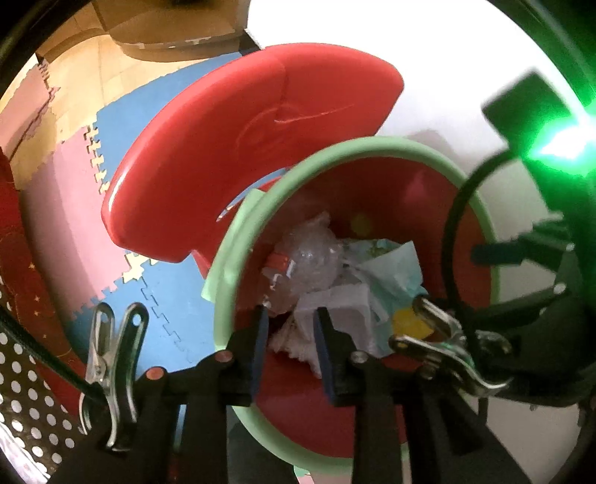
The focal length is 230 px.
hey which is further back, pixel <155, 96> or pixel <423, 80>
Answer: pixel <155, 96>
How far into the scene is pixel <448, 134>, counting from the camera? Roughly is fine.
Answer: 24 centimeters
How much distance separates the camera from pixel <471, 145>? Roughly is fine.
Answer: 22 centimeters
Find the distance between pixel <441, 142> and the camera. Roughly is fine.
Answer: 26 centimeters
From where the camera sits, does pixel <465, 164> lie nearer than pixel <332, 350>?
Answer: no
